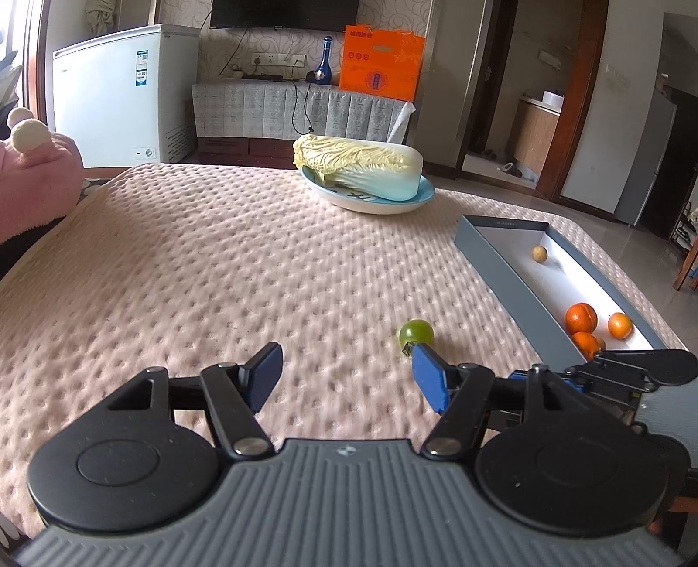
What's the depth of the doorway at pixel <528, 117> in this frame? Use millimetres.
Answer: 2730 millimeters
In this picture, how far from the camera is the wall TV at pixel <284, 13>? Use millimetres.
Answer: 1486 millimeters
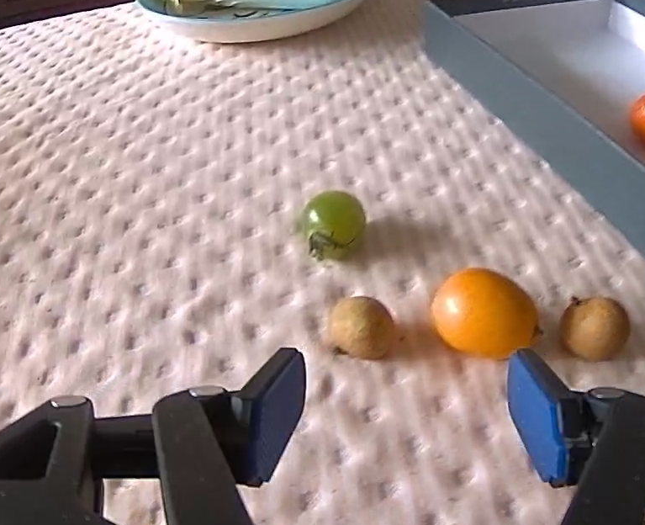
What's the depth of the green tomato at pixel <332, 224> in this frame? Use millimetres.
Answer: 261 millimeters
In this picture, how far from the camera is the orange fruit at pixel <483, 312>? Use millimetres.
Answer: 212 millimeters
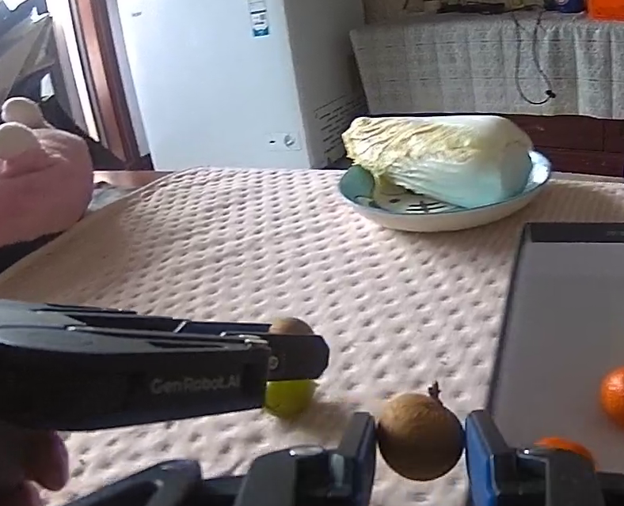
What's the depth of the pink plush toy at pixel <11, 176> in this frame? Use millimetres.
Answer: 632 millimeters
In this picture, how far from the camera is the green fruit at pixel <291, 398>? Use millimetres.
Answer: 325 millimeters
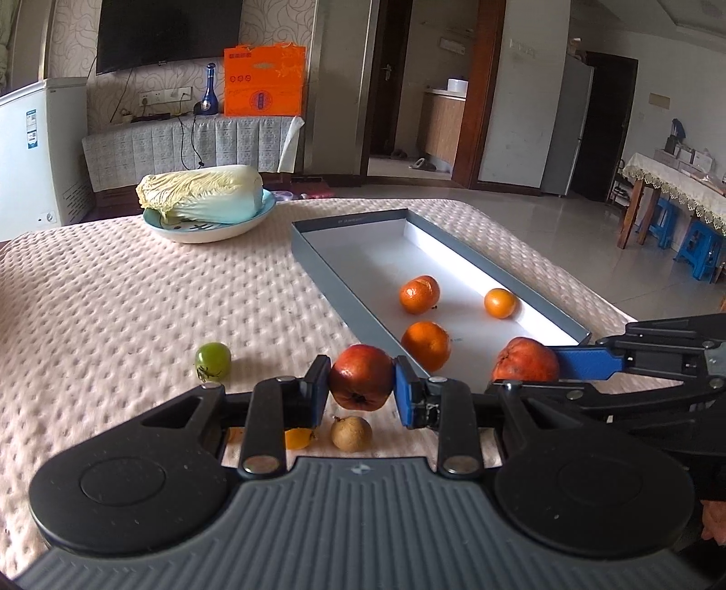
What's the depth of the table at pixel <113, 294> in this frame? Use millimetres.
Answer: 302 millimeters
In this picture, how far from the camera is the red apple at pixel <362, 382>? Use millimetres.
Answer: 137 millimeters
